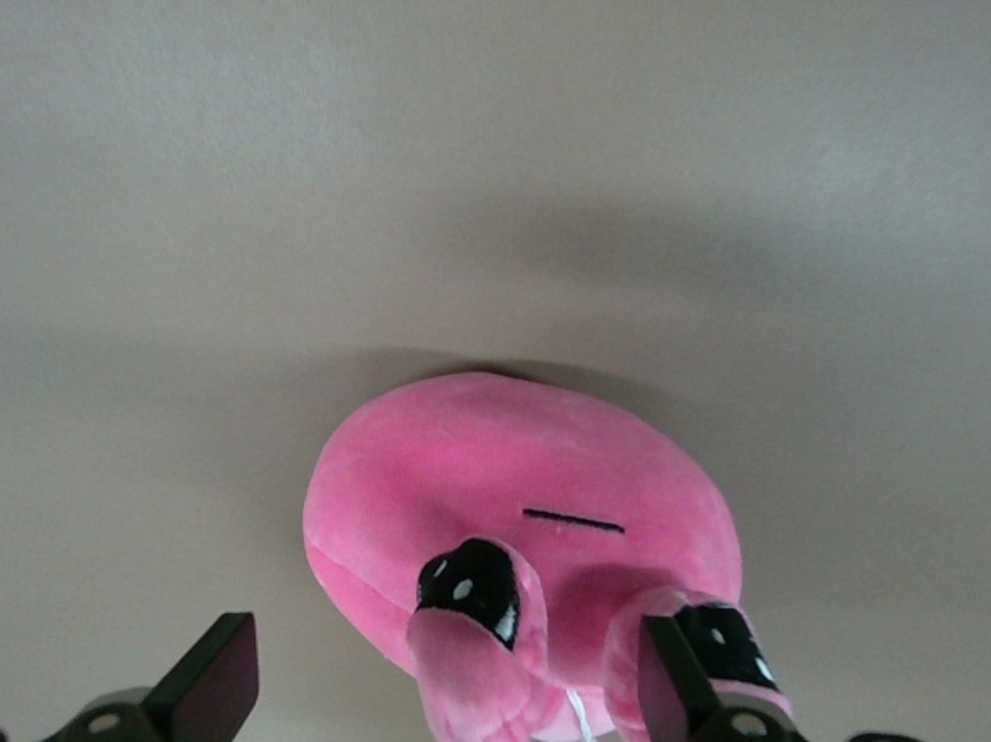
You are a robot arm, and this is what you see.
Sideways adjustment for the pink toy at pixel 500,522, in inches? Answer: 0.6 inches right
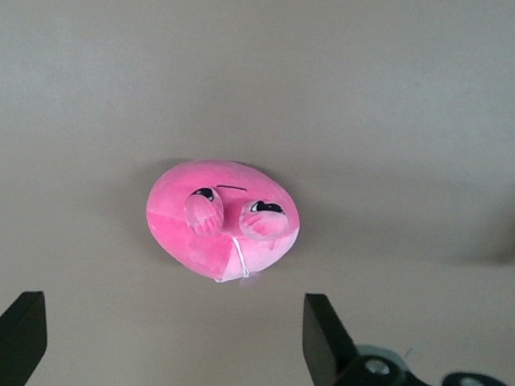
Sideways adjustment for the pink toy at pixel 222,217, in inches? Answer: 1.2 inches right
